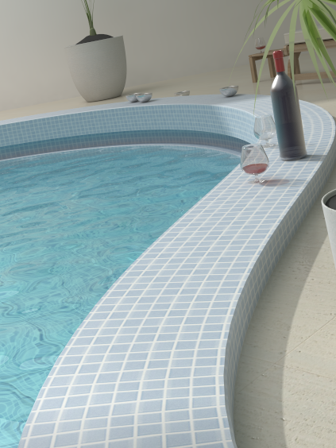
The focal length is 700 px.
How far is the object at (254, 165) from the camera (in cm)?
255.9
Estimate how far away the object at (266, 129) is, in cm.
315.2
